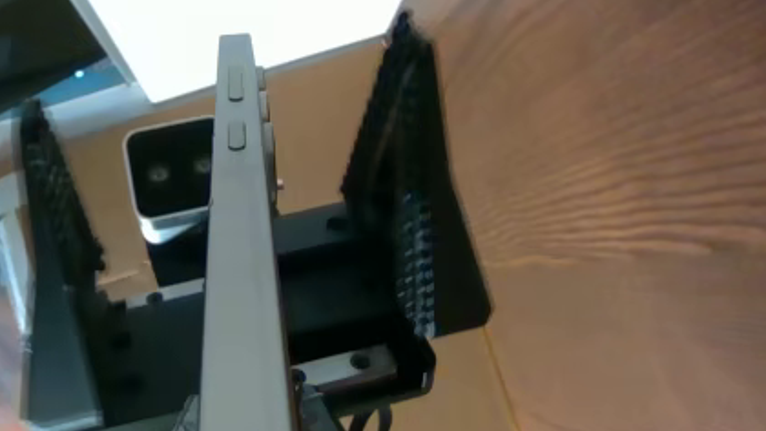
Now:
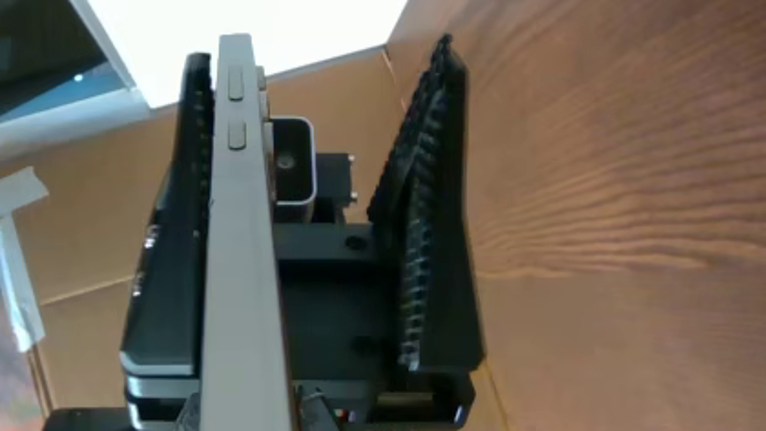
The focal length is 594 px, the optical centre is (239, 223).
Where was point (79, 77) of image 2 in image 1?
[80, 73]
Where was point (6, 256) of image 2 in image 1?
[10, 253]
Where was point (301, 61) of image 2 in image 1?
[302, 54]
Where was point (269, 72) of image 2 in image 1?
[269, 67]
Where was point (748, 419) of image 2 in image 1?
[754, 403]
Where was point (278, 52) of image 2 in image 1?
[278, 44]
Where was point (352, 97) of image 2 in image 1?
[353, 88]
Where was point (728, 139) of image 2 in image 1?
[731, 124]
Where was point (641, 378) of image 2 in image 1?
[646, 365]
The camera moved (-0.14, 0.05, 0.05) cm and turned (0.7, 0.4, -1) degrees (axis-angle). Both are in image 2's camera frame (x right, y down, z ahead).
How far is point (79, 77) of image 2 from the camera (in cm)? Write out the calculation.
Match in image 1: (80, 73)
Lens distortion: small
With the camera's turn undone = (80, 73) rotated by (-0.7, -0.4, 1) degrees = (79, 78)
Disparity in y = 78 - 77 = 1 px, too small to triangulate
Depth: about 75.8 cm
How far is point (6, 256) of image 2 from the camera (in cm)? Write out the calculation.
Match in image 1: (10, 253)
Lens distortion: small
With the camera's turn undone = (10, 253) rotated by (-0.7, -0.4, 1) degrees = (5, 256)
Disparity in x = 5 - 6 = -1 px, too small to triangulate
Depth: about 80.5 cm
